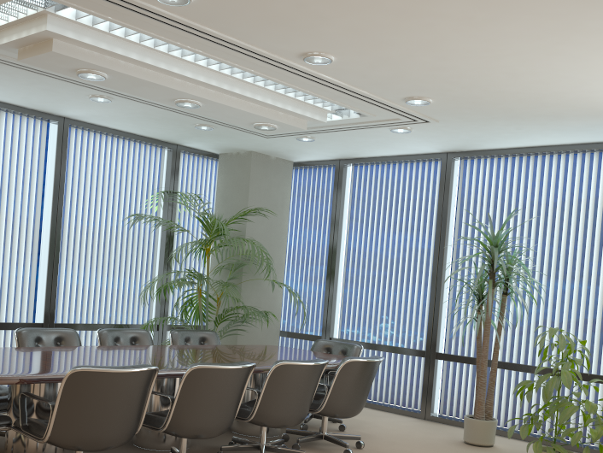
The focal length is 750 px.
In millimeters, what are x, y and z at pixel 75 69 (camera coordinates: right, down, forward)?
(-1643, -1135, 5504)

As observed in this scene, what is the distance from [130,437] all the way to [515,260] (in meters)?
4.33

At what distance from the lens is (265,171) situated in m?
9.72

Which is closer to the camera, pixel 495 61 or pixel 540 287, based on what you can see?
pixel 495 61

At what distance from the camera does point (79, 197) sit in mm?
8480

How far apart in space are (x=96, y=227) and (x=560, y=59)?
5.46 meters

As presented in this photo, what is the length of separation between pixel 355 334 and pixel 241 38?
16.6ft

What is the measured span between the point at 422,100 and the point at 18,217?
4.39 m

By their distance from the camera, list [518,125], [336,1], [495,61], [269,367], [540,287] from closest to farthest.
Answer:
[336,1] < [495,61] < [269,367] < [518,125] < [540,287]

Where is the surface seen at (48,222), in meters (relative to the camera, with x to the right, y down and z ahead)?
(-2.77, -0.05, 8.12)

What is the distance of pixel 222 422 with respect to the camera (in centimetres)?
513

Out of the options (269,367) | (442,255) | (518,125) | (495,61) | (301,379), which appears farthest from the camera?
(442,255)

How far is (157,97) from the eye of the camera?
244 inches

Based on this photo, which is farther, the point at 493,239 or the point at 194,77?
the point at 493,239

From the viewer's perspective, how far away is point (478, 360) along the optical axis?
7.47 meters

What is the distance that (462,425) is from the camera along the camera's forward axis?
26.9 feet

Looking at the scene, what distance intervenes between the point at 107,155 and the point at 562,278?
5185mm

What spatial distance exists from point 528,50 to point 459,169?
3789 millimetres

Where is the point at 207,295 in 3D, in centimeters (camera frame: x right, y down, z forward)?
(-110, 80, 872)

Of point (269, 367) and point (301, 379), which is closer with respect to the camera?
point (301, 379)

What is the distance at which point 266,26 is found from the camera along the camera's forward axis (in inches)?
192

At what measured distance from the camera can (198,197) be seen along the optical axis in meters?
9.56

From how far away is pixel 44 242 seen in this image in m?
8.13
